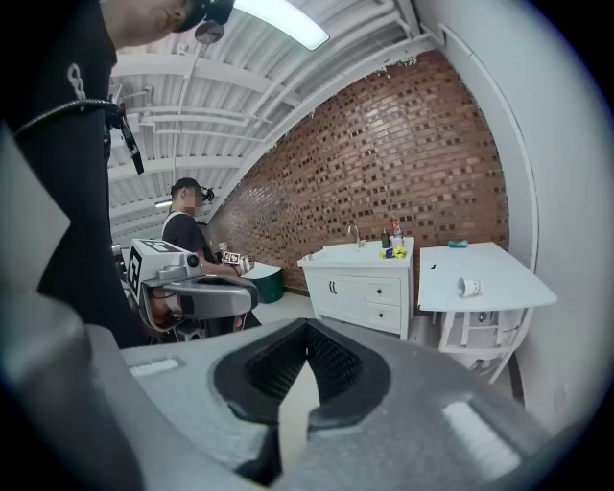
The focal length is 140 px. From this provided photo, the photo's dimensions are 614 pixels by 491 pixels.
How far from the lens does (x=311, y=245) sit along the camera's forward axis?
1.939m

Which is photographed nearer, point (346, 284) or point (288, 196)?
point (346, 284)

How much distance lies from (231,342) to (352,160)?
1590mm

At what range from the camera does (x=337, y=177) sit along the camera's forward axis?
144.5 centimetres

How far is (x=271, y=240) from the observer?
2501 millimetres

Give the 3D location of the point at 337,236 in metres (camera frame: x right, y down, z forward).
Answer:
(0.339, -0.112, 1.643)

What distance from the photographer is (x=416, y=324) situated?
1115 mm

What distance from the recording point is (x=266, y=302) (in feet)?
7.657

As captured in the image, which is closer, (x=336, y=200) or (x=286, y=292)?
(x=336, y=200)

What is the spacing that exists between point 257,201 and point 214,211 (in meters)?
2.821

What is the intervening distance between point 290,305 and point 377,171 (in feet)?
6.823

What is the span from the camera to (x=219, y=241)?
4.665 m

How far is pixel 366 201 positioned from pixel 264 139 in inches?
69.40

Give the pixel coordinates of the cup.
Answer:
(468,286)

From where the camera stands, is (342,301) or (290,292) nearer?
(342,301)

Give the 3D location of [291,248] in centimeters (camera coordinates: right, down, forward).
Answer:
(-25.3, 4.2, 221.1)

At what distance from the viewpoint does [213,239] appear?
5.119m

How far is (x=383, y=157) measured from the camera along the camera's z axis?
1100 mm
